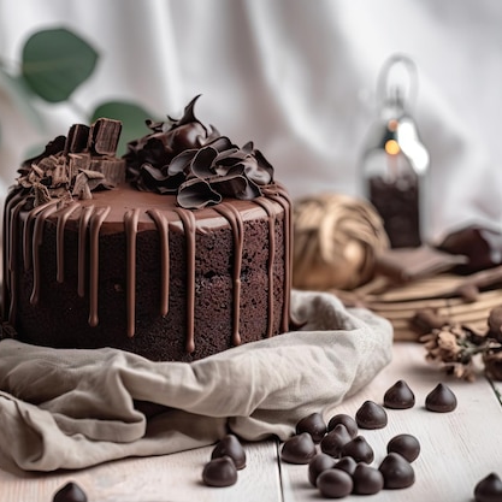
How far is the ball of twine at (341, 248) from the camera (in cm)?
107.1
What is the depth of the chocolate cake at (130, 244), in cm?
85.8
